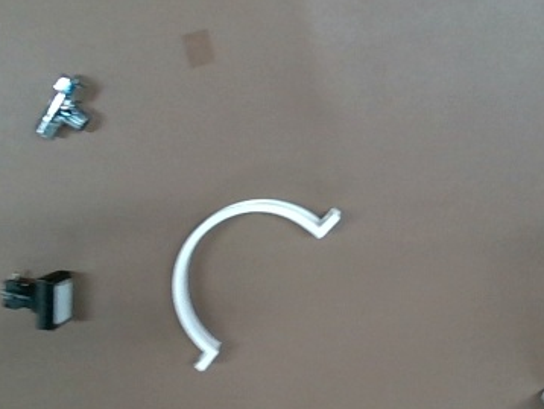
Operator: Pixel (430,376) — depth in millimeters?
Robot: about 571 mm
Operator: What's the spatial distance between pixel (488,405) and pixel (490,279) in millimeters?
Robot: about 131 mm
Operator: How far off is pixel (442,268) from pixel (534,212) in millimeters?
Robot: about 98 mm
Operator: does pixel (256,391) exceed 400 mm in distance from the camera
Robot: yes
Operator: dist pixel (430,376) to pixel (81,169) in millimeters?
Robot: about 389 mm
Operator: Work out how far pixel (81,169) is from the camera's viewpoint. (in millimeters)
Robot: about 548 mm
